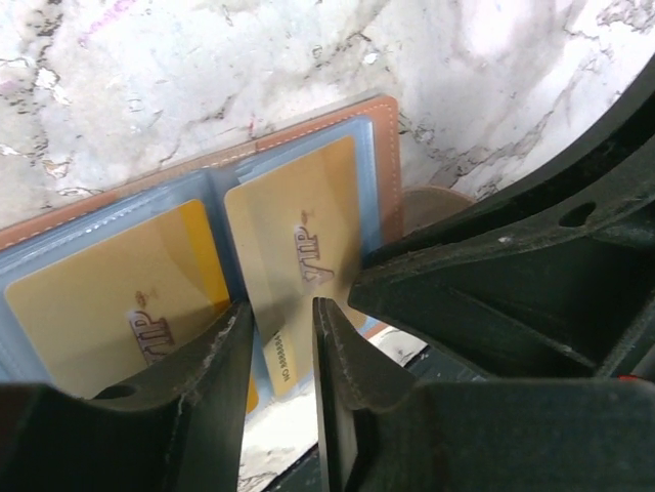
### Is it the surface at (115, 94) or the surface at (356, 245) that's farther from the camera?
surface at (356, 245)

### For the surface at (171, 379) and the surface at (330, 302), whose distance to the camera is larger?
surface at (330, 302)

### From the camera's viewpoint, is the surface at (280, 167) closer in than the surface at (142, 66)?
nope

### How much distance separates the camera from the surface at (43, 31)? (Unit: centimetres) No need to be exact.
10

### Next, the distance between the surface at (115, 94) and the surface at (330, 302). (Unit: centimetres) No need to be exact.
8

